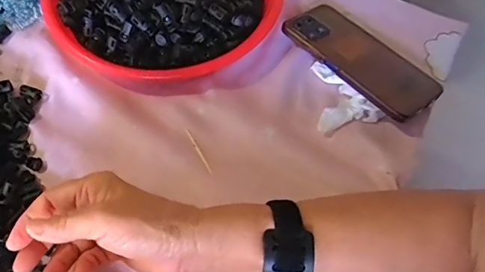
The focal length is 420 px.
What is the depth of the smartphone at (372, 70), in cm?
43.3
